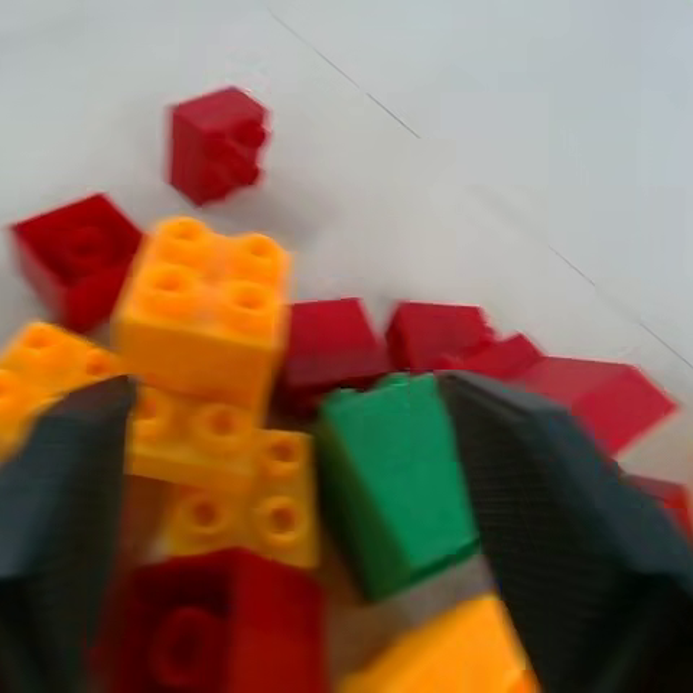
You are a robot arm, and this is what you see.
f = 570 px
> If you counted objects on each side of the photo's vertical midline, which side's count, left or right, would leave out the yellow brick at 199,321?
Right.
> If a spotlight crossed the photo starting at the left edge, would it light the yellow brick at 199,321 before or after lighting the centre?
Before.
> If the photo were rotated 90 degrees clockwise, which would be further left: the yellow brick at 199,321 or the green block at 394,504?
The green block.
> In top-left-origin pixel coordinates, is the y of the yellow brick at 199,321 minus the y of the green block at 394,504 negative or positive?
Negative.
